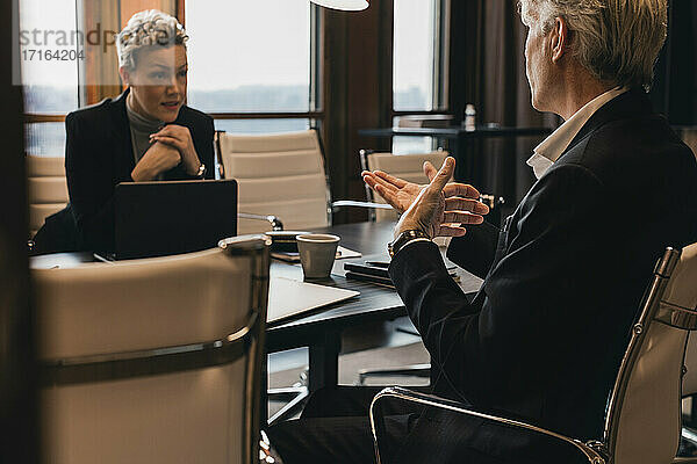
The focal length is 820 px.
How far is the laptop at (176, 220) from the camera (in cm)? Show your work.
Endpoints: (114, 221), (237, 217)
Real size ≈ 24.3 cm
Size in pixels = √((237 - 114)² + (221 - 217)²) = 123 px
Depth = focal length · real size / size in pixels = 820 · 24.3 / 123 = 162.0 cm
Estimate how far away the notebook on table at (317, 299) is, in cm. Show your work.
Endpoints: (269, 287), (358, 297)
Real size ≈ 17.7 cm
Size in pixels = √((358 - 269)² + (297 - 287)²) = 90 px
Depth = focal length · real size / size in pixels = 820 · 17.7 / 90 = 161.3 cm
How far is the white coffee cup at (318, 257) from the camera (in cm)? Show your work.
Endpoints: (318, 233), (318, 280)
Real size ≈ 10.4 cm
Size in pixels = 280 - 233 = 47 px
Depth = focal length · real size / size in pixels = 820 · 10.4 / 47 = 181.4 cm
